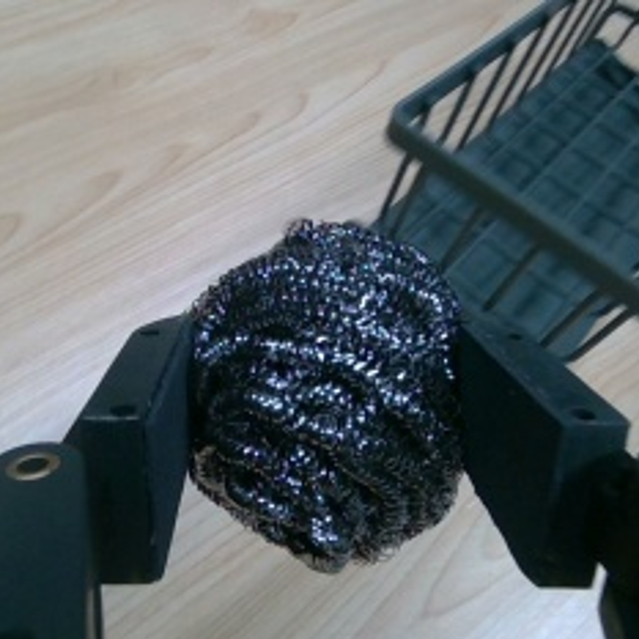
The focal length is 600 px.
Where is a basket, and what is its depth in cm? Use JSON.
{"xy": [591, 163], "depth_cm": 29.5}
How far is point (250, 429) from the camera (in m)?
0.09
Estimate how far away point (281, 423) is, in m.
0.09
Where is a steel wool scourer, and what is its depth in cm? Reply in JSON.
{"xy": [324, 390], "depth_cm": 8.8}
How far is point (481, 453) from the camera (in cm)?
8.9
